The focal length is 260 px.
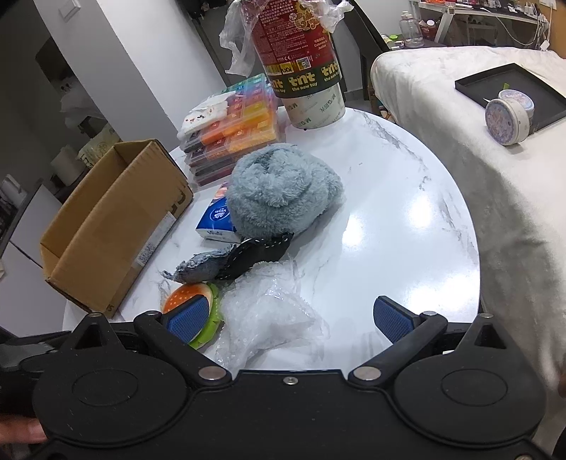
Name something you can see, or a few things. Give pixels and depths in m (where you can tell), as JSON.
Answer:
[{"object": "black tray", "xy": [543, 95]}, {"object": "round tin", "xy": [508, 118]}, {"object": "burger plush", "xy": [185, 292]}, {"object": "round marble table", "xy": [407, 226], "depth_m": 0.206}, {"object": "box", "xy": [117, 226], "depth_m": 0.238}]

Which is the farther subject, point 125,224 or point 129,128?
point 129,128

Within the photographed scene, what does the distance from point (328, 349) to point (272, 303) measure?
0.170 ft

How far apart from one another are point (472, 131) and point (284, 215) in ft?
2.29

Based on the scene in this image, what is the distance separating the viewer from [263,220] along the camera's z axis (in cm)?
19.6

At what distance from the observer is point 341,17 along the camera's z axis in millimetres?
230

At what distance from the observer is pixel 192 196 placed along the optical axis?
1.077 ft

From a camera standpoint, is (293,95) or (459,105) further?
(459,105)

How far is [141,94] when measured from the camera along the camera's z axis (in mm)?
753

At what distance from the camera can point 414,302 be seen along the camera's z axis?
0.553 feet

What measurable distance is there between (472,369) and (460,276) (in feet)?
0.46

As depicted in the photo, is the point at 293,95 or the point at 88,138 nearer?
the point at 293,95

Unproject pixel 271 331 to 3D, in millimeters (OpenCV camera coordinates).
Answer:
(-13, 66, 170)

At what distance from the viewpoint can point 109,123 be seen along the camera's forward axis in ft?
2.65

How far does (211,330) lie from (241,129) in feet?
0.78

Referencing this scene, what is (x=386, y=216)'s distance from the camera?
8.65 inches

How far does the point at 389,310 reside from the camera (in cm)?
11.3

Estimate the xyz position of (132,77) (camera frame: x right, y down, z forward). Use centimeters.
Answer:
(-56.3, -55.6, 69.3)
